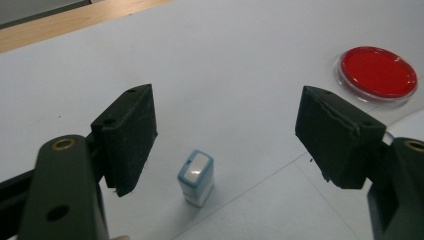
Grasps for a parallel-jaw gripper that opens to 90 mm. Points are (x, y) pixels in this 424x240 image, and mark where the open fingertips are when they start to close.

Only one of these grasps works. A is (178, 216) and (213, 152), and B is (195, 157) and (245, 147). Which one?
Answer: A

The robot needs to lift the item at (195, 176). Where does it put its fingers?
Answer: [[175, 170], [222, 195]]

